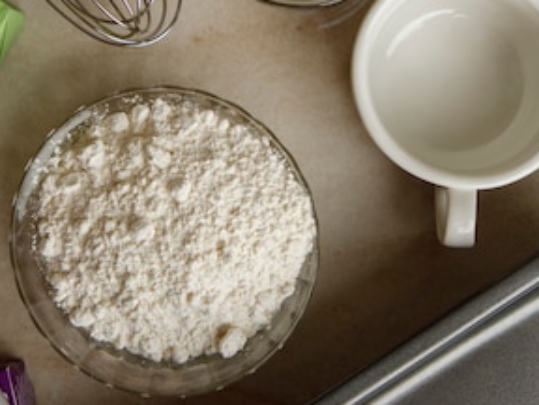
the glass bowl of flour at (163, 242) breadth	12.0 centimeters
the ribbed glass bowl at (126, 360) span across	11.9 centimeters
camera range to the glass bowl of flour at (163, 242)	55.6 centimeters
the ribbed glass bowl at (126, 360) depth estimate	57.0 centimeters
